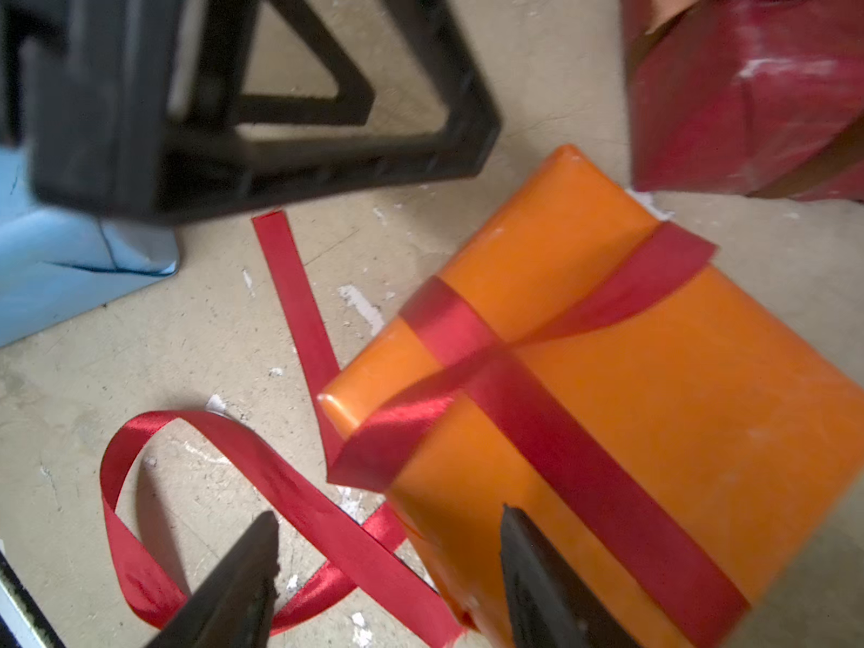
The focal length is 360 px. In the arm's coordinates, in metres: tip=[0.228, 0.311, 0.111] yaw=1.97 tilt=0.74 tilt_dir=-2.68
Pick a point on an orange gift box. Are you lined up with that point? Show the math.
Orange gift box: pixel (656, 421)
Going straight down, the gripper lands at: (393, 511)
Offset right in the image ≈ 0.084 m
Offset up in the image ≈ 0.027 m
Image right, in the arm's axes = (cos(yaw), sin(yaw)) = (cos(1.97), sin(1.97)) = (-0.389, 0.921)
Image up, in the arm's axes = (-sin(yaw), cos(yaw)) = (-0.921, -0.389)
Move = offset right · image right + offset up · image up = 0.084 · (-0.389, 0.921) + 0.027 · (-0.921, -0.389) = (-0.058, 0.067) m
New position = tip + move = (0.228, 0.311) + (-0.058, 0.067) = (0.170, 0.378) m
Distance to move = √((-0.058)² + 0.067²) = 0.089 m
Lined up (within 0.02 m)? 0.089 ≥ 0.02, so no
